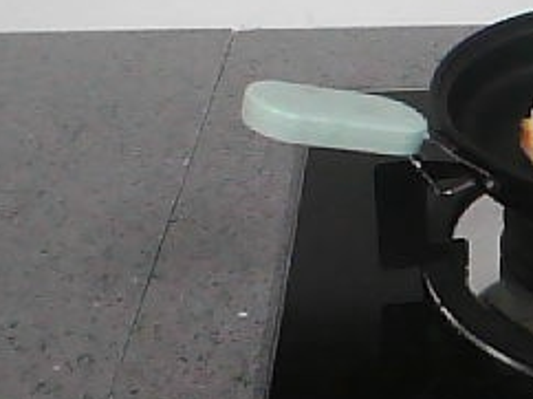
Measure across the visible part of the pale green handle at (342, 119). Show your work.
True span ≈ 6.1 cm
Edges: (242, 106), (425, 131)
Span in pixels = √((425 - 242)² + (131 - 106)²) = 185 px
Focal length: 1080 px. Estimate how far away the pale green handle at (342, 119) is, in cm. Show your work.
Depth = focal length × true span / span in pixels = 1080 × 6.1 / 185 = 35.6 cm
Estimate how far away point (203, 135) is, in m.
0.583
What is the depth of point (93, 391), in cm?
41.0
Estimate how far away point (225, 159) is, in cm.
55.9
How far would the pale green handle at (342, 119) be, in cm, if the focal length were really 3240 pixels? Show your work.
Depth = focal length × true span / span in pixels = 3240 × 6.1 / 185 = 106.8 cm
